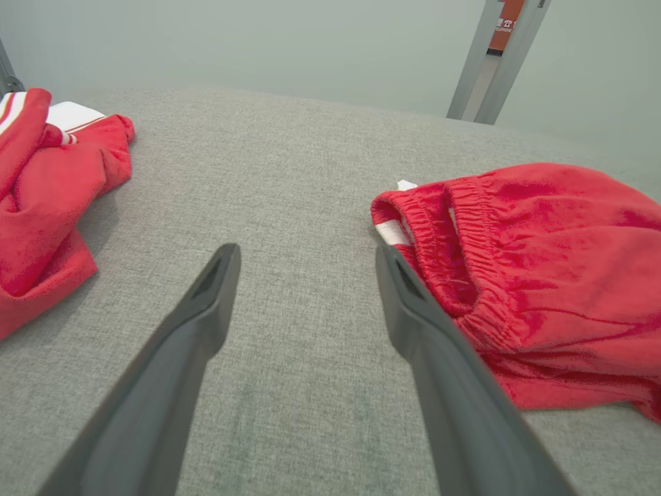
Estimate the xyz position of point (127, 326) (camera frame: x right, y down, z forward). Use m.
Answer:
(-0.099, 0.039, 0.156)

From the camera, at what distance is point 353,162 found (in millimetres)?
277

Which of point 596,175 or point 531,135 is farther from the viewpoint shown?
point 531,135

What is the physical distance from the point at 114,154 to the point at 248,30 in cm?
49.2

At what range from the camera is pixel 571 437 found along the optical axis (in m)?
0.15

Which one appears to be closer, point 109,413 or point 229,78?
point 109,413

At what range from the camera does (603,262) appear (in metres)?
0.15

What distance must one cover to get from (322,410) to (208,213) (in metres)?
0.14

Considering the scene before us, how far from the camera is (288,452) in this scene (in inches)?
5.31

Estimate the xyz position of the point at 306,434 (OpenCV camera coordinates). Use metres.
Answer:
(-0.010, 0.077, 0.140)

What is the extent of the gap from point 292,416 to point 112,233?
151 mm

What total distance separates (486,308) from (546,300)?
0.087 ft

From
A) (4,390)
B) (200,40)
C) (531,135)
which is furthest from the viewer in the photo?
(200,40)

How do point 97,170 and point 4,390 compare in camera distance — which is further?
point 97,170

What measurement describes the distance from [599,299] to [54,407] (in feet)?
0.77

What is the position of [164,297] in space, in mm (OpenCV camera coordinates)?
(-86, 26, 169)

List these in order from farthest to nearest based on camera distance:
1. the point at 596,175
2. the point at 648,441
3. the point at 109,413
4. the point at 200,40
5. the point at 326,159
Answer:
the point at 200,40, the point at 326,159, the point at 596,175, the point at 648,441, the point at 109,413

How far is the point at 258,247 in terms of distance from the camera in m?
0.20

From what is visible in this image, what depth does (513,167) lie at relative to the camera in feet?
0.65

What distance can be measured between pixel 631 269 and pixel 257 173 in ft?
0.73

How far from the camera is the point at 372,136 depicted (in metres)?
0.32

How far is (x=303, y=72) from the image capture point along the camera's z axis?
641 millimetres

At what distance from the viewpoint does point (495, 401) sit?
6.3 centimetres
